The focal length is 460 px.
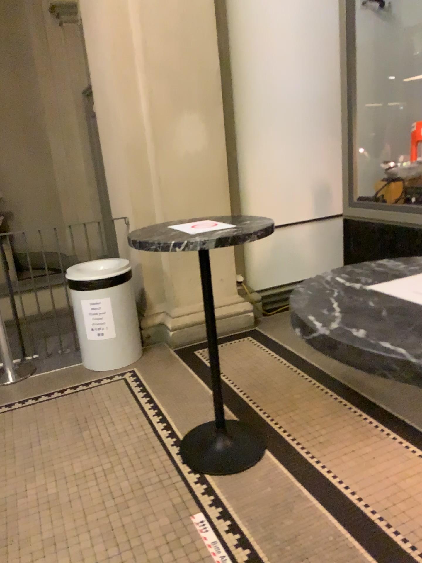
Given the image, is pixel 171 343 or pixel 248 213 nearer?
pixel 171 343

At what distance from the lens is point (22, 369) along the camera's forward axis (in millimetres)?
3414

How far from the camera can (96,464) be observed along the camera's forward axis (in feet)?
7.43

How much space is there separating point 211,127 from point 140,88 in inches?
22.8

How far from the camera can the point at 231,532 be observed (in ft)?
5.85

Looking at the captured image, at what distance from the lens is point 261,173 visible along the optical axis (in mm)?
3963

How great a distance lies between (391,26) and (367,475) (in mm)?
4022

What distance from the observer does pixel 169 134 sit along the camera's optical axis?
3303 mm

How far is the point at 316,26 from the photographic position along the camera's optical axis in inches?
155

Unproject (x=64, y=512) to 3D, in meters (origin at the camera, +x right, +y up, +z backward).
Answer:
(-0.62, -1.01, -1.97)

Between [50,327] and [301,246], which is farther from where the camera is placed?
[301,246]

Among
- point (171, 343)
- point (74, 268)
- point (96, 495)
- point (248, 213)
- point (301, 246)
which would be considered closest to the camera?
point (96, 495)

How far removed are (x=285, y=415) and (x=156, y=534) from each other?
0.99 metres

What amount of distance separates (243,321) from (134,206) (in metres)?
1.27

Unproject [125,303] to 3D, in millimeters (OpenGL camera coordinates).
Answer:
(-602, -200, -3285)

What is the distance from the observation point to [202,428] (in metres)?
2.43

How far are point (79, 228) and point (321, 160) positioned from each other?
2.22 meters

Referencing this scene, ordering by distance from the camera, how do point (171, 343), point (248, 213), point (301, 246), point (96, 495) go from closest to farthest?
point (96, 495)
point (171, 343)
point (248, 213)
point (301, 246)

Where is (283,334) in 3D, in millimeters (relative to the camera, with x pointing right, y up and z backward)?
(573, -459, -3602)

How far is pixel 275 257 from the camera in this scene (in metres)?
4.20

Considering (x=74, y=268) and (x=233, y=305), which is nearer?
(x=74, y=268)

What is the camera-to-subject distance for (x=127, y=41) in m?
3.14

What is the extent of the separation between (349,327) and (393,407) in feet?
6.02
